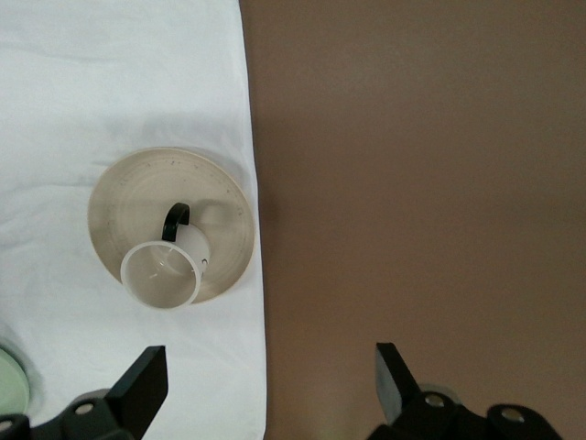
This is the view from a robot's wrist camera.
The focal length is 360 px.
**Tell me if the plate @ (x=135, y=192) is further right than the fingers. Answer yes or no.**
No

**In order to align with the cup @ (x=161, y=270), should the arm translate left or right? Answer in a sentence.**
To bring the tool in line with the cup @ (x=161, y=270), nudge it left.

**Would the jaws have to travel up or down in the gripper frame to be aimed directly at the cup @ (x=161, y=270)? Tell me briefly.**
Move the gripper down.

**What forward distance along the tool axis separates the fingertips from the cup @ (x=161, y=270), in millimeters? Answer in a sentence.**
Measured along the approach axis, the fingertips are short of the cup @ (x=161, y=270) by 346 millimeters.

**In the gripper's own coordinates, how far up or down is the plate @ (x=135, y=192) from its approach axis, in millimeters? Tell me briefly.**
It's 61 millimeters up.

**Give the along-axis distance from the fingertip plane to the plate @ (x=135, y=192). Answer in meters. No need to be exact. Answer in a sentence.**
Counting only the direction the gripper points, the plate @ (x=135, y=192) is ahead of the jaw tips by 0.33 meters.

